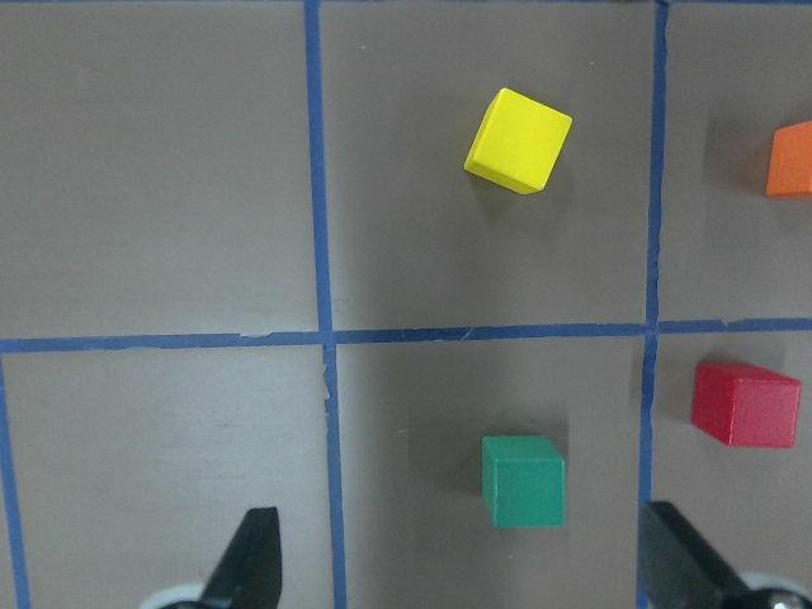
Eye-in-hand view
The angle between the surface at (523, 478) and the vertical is 88 deg.
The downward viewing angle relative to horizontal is 82 deg.
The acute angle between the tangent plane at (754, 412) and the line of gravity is 88 deg.
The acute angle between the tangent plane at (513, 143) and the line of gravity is 86 deg.
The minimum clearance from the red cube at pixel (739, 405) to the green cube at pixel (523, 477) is 11.2 centimetres.
